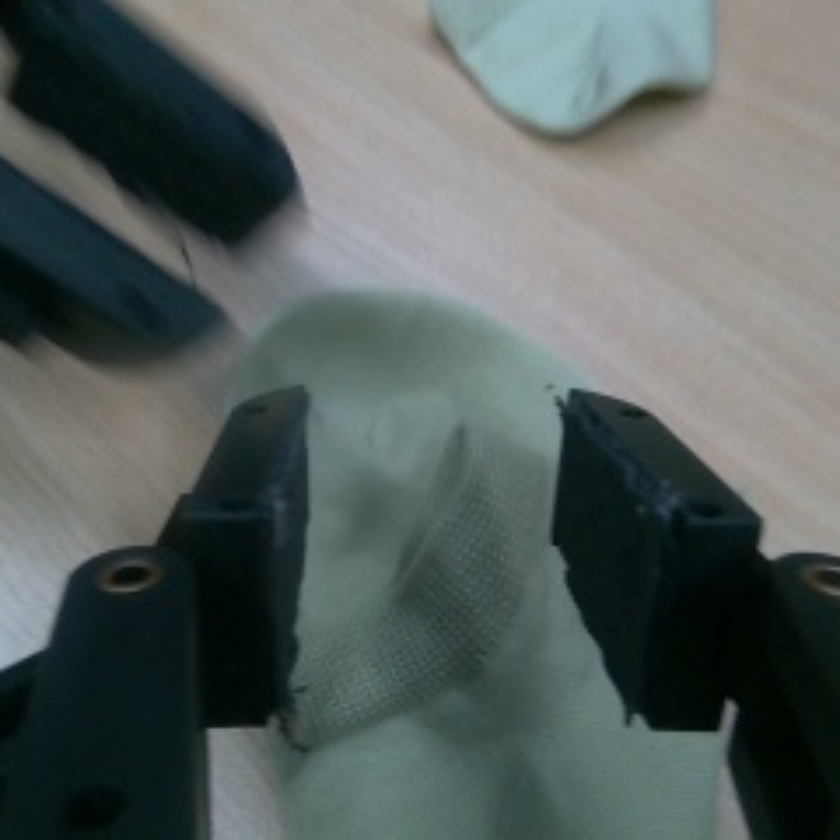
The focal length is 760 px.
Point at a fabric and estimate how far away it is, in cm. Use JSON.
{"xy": [565, 57], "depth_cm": 20.8}
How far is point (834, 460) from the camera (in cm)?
15.9
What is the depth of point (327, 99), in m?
0.21
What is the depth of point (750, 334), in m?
0.17
